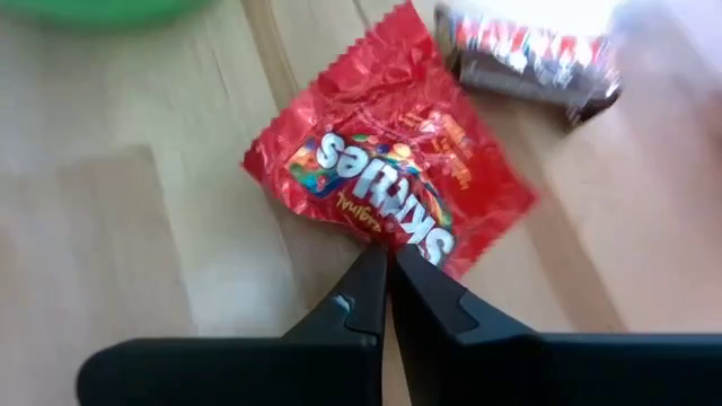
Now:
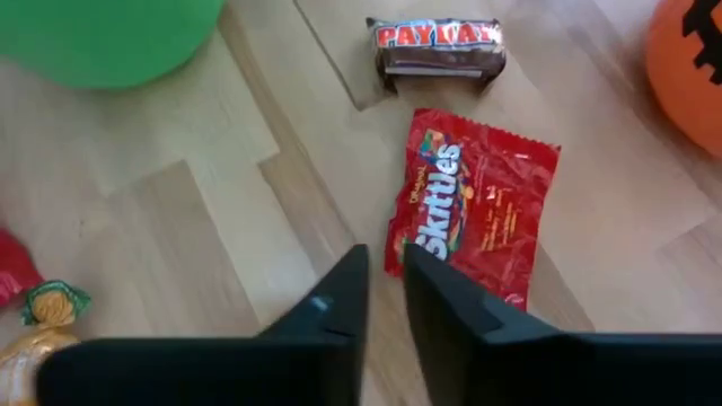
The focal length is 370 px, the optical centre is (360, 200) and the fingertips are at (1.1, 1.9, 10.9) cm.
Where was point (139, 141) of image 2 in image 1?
[86, 106]
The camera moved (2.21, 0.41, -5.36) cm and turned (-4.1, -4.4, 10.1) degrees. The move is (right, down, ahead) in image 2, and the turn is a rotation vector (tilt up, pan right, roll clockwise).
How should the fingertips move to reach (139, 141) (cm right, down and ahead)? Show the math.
Same point in image 1: (86, 106)
Lens distortion: small
Corrected for the turn = (86, 106) rotated by (4.1, 4.4, -10.1) degrees = (110, 129)
Parallax in x = 110 - 139 = -29 px
Pixels from centre = 110 - 360 = -250 px
Depth = (focal length * move right - pixels from centre * move ahead) / parallax = (370 * 2.21 - (-250) * (-5.36)) / (-29) = (817.7 - 1340) / (-29) = -522.3 / (-29) = 18.0 cm
Right of the camera: about -10.9 cm
Down from the camera: about -2.9 cm
Offset = (right, down, depth) - fingertips = (-10.9, -2.9, 18.0) - (1.1, 1.9, 10.9) = (-12.0, -4.8, 7.1) cm
Would closing now pinch that exact spot? no
